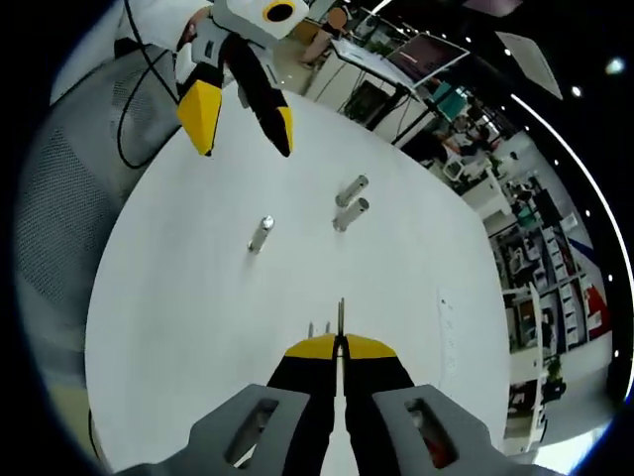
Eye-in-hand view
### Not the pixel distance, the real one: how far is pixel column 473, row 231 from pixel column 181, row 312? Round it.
The distance is about 36 inches.

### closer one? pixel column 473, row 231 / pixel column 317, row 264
Pixel column 317, row 264, I think.

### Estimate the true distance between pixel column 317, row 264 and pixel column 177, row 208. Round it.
The distance is about 8 inches.

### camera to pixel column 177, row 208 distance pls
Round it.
Estimated at 8 inches.

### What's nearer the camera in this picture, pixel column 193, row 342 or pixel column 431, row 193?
Pretty sure it's pixel column 193, row 342.

